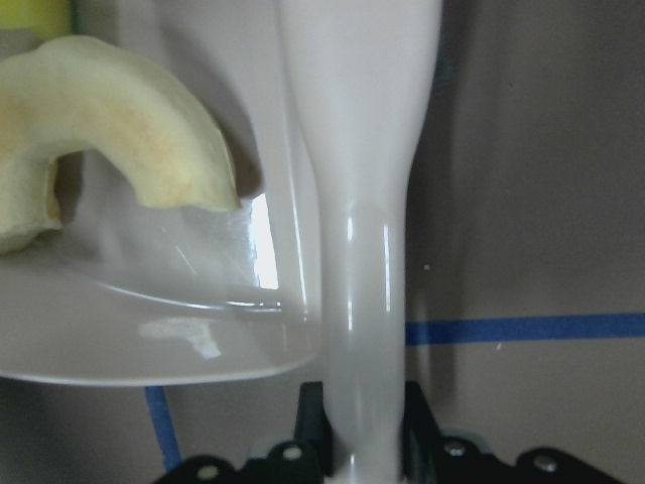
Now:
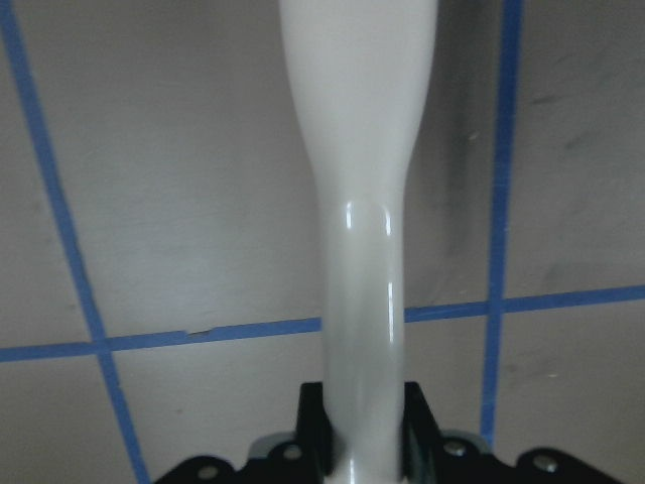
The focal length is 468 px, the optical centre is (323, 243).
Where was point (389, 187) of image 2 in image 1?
moved
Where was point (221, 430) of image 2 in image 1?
out of view
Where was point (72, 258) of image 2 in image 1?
out of view
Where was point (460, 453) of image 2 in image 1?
on the gripper
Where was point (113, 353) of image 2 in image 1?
out of view
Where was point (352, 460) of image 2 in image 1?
moved
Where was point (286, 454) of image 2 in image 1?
on the gripper
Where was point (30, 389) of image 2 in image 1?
[584, 392]
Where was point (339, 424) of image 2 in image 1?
moved
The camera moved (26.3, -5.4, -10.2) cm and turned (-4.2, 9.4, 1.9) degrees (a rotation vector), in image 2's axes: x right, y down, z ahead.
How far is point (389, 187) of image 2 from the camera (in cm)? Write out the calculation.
In image 1: it moved, so can't triangulate
Depth ≈ 11.8 cm
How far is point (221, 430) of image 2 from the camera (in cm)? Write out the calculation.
In image 1: out of view, so can't triangulate
Depth ≈ 31.9 cm
